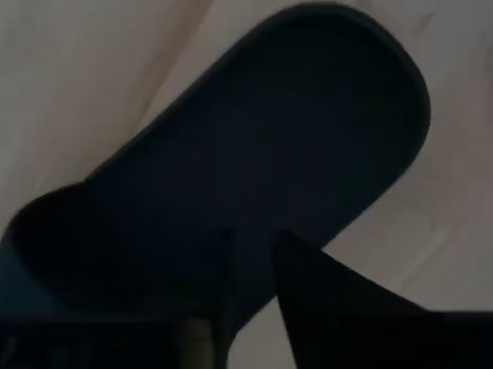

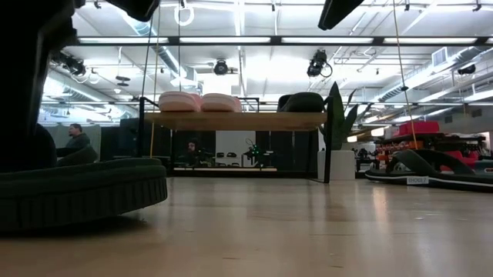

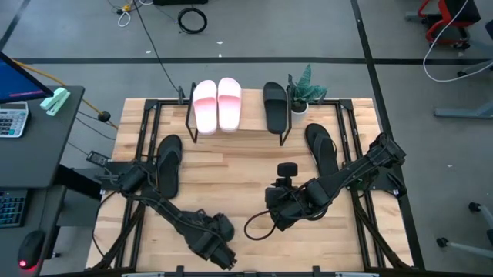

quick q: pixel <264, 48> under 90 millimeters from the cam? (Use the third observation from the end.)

no

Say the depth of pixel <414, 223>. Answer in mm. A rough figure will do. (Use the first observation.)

154 millimeters, roughly.

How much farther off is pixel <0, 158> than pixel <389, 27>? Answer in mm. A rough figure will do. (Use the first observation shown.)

Pixel <0, 158> sits 21 millimeters further back.

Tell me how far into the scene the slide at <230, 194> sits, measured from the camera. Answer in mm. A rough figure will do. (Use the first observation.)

The camera is 139 millimeters from the slide at <230, 194>.

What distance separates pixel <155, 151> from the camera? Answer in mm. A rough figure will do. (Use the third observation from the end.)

Its depth is about 136 millimeters.

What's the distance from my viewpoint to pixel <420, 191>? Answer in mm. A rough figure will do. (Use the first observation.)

Depth: 150 millimeters.

